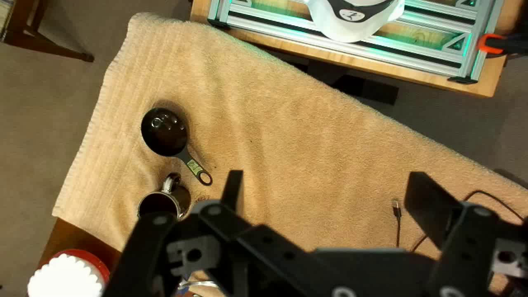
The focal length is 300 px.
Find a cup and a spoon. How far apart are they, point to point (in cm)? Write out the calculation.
Cup: at (169, 199), depth: about 53.3 cm
Spoon: at (163, 130), depth: about 57.5 cm
Gap in the image plane: about 12.6 cm
Depth gap = 57.5 - 53.3 = 4.2 cm
Distance = sqrt(gap in the image plane^2 + depth gap^2) = sqrt(12.6^2 + 4.2^2) = 13.3 cm
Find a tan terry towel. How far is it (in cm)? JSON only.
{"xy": [327, 156], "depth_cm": 56.5}
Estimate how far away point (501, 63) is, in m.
0.563
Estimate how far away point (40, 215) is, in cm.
155.8
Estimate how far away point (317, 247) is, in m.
0.587
